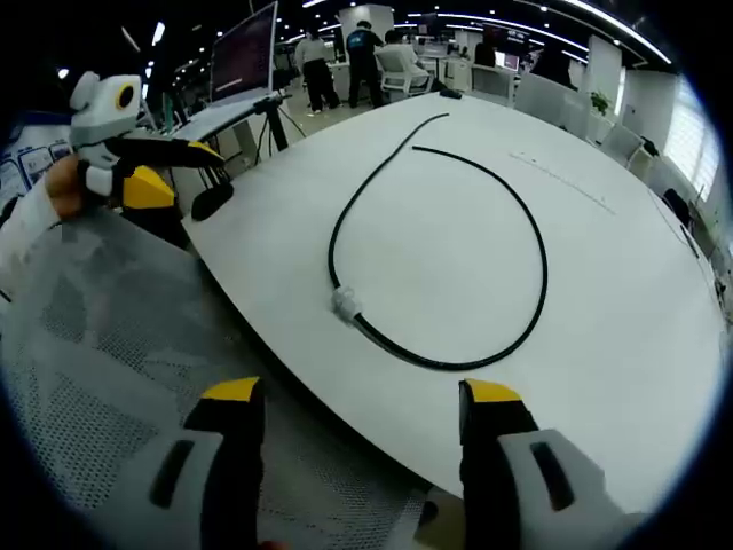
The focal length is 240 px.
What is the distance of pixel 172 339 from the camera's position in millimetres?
178

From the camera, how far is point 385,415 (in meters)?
0.176

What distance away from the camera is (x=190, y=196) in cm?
140.3

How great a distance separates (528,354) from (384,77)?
3.198m

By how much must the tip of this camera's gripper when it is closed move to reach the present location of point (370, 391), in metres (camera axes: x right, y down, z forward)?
(0.000, 0.036, 0.065)

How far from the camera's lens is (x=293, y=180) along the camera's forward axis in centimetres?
40.8

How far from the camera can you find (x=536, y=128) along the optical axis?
57.5cm

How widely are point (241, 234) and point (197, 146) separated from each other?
167 millimetres

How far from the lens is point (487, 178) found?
1.202 ft

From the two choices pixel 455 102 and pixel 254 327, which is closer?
pixel 254 327

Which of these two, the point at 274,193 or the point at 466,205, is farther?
the point at 274,193

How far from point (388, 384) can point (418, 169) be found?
354mm

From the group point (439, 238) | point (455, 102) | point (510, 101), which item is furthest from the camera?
point (510, 101)

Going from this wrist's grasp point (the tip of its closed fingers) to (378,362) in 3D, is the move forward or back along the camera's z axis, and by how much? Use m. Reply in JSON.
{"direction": "forward", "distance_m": 0.080}

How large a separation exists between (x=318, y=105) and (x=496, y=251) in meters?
4.063

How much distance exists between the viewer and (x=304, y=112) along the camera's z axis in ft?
11.244

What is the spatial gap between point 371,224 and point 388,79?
2.965 metres

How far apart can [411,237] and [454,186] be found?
5.71 inches

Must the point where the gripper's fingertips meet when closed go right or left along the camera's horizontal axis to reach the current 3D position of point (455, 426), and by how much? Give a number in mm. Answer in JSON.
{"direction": "right", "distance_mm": 70}

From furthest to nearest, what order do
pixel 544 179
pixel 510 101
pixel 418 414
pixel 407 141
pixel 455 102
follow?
pixel 510 101, pixel 455 102, pixel 407 141, pixel 544 179, pixel 418 414

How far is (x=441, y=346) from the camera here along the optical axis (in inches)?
8.18

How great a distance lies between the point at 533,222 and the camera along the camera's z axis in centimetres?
28.8

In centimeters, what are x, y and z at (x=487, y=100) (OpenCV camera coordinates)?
(108.9, -158.6, 153.7)

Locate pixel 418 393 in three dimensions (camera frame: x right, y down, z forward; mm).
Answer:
(44, 99, 185)

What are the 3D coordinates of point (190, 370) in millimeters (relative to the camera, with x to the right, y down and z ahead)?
(-165, 88, 171)

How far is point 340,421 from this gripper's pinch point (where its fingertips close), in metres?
0.087

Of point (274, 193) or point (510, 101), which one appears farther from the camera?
point (510, 101)
